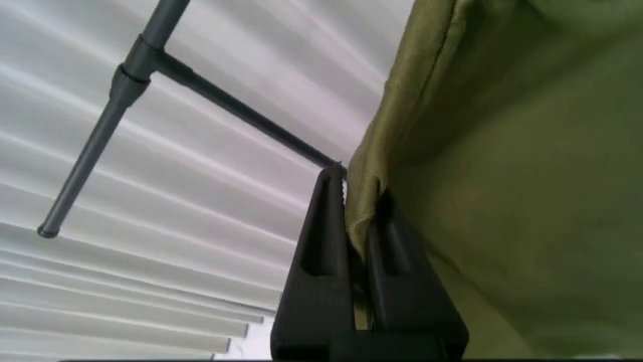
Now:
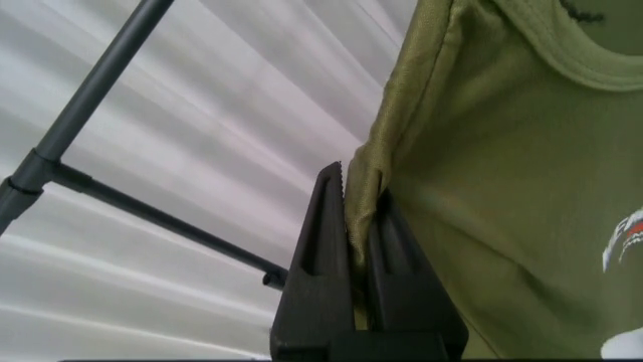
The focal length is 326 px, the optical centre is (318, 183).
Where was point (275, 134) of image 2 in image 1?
[372, 37]
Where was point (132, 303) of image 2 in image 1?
[223, 194]
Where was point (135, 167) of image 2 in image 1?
[228, 65]
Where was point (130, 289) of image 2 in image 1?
[222, 181]
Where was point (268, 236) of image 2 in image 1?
[351, 149]
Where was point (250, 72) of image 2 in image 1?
out of view
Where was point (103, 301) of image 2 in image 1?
[201, 189]
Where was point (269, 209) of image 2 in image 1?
[355, 121]
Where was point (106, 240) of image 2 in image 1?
[203, 135]
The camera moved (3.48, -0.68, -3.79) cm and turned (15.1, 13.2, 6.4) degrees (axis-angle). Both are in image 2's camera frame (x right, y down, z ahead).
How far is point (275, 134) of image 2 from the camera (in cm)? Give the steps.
In image 1: (372, 37)
Lens distortion: small
Corrected for the turn = (372, 37) rotated by (-15.1, -13.2, -6.4) degrees = (284, 131)
Parallax in x = 284 − 275 = 9 px, too small to triangulate
Estimated depth ≈ 113.4 cm
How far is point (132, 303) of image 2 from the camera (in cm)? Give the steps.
In image 1: (223, 194)
Lens distortion: small
Corrected for the turn = (223, 194) rotated by (-15.1, -13.2, -6.4) degrees = (133, 306)
Parallax in y = 306 − 303 = 3 px, too small to triangulate
Estimated depth ≈ 114.4 cm
